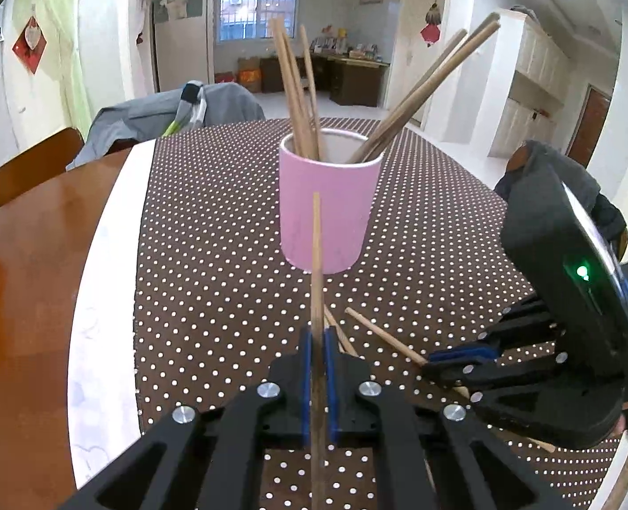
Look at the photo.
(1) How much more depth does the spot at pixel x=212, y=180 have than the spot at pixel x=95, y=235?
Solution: Around 0.094 m deeper.
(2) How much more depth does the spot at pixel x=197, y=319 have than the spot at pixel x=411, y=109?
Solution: Around 0.051 m deeper.
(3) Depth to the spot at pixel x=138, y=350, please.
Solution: The spot at pixel x=138, y=350 sits about 0.180 m away.
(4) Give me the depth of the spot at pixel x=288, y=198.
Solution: About 0.221 m from the camera.
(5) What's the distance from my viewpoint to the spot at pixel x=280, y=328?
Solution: The camera is 0.212 m from the spot at pixel x=280, y=328.
